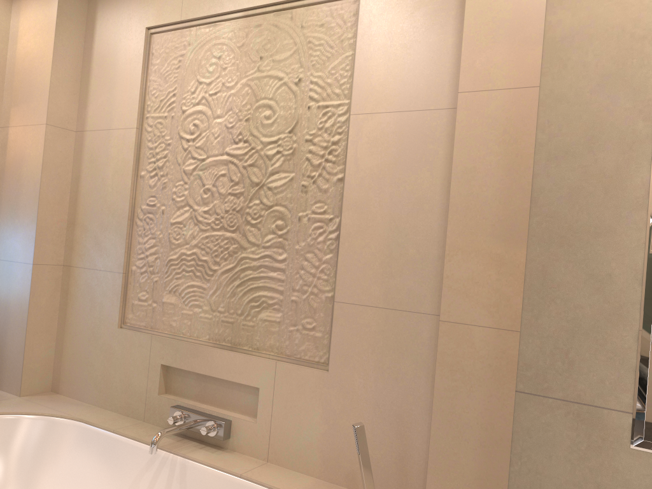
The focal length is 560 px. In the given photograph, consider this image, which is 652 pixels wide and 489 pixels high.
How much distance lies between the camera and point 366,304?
1854mm

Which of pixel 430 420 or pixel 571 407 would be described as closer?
pixel 571 407

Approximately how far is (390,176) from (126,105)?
1.36m

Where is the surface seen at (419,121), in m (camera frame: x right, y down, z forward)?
(0.30, -0.39, 1.80)

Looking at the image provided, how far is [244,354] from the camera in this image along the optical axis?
2.10m

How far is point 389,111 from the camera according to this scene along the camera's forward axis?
1854mm

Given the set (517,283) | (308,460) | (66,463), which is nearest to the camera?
(517,283)

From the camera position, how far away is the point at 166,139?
2.41 m

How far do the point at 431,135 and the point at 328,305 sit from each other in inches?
26.2

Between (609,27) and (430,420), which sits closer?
(609,27)

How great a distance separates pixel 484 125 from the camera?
154cm

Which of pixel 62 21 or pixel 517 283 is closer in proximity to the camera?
pixel 517 283

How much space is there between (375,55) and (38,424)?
6.49 ft

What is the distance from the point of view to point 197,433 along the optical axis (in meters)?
2.19

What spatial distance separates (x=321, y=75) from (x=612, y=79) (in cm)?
145

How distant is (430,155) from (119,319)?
154 centimetres

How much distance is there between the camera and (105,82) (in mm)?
2605

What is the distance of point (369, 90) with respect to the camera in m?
1.90

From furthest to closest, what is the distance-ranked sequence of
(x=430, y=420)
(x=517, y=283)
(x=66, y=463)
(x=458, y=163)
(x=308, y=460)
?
(x=66, y=463)
(x=308, y=460)
(x=430, y=420)
(x=458, y=163)
(x=517, y=283)

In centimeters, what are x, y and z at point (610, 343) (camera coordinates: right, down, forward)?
(34, 12, 67)

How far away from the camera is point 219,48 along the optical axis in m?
2.29

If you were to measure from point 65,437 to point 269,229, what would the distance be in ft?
3.97

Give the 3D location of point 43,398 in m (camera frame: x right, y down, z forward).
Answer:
(-1.28, 0.70, 2.55)
